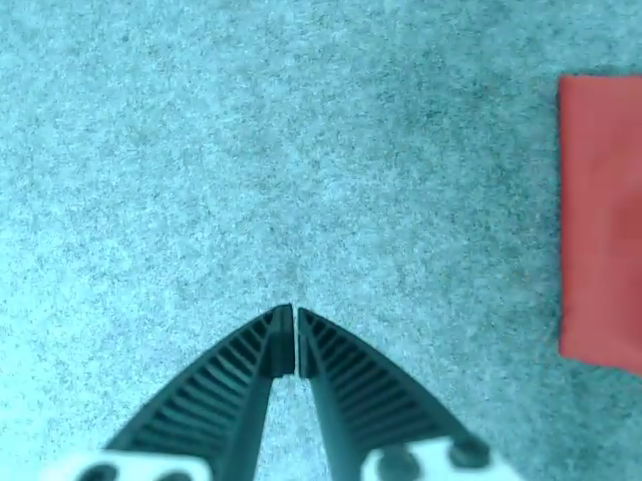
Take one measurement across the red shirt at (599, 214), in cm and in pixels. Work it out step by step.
Actual size ≈ 15.7 cm
Edge pixels: (599, 76), (599, 365)
Apparent size = 365 - 76 = 289 px
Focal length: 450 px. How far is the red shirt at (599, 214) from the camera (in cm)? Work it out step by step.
Depth = focal length * actual size / apparent size = 450 * 15.7 / 289 = 24.4 cm
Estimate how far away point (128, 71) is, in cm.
28.5
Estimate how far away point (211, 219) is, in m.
0.281
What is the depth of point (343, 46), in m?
0.266
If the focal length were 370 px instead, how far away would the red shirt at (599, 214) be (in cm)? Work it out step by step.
Depth = focal length * actual size / apparent size = 370 * 15.7 / 289 = 20.1 cm
